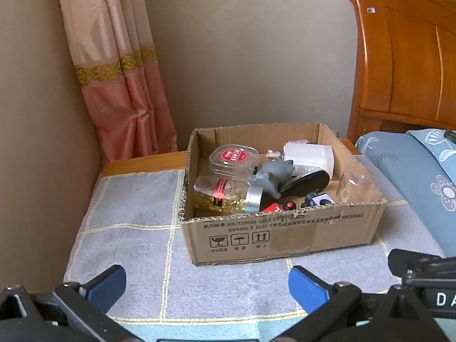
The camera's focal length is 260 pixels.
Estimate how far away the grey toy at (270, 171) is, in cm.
37.3
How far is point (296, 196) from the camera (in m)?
0.37
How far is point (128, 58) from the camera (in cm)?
58.2
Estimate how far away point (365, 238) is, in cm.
29.8
